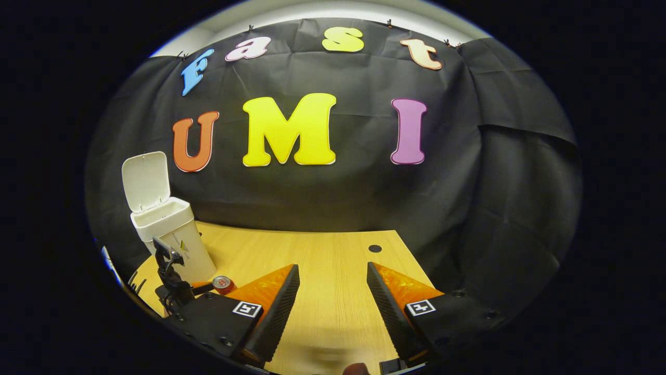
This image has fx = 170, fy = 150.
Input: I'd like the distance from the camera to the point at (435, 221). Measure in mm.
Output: Approx. 726 millimetres
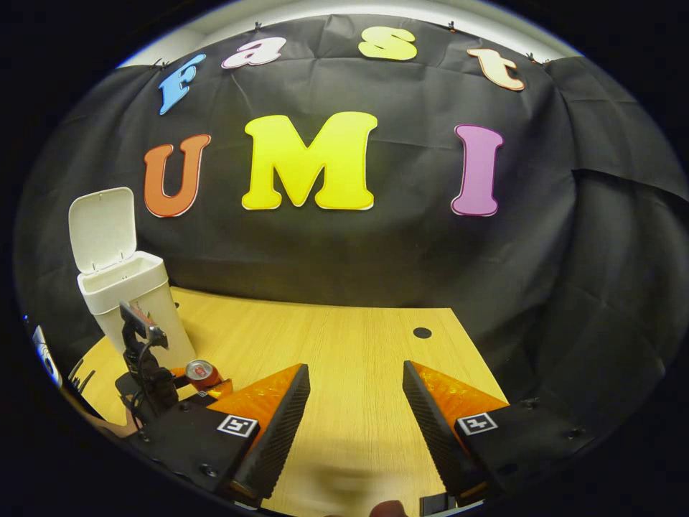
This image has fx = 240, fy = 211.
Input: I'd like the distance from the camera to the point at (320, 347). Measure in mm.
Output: Approx. 553 millimetres
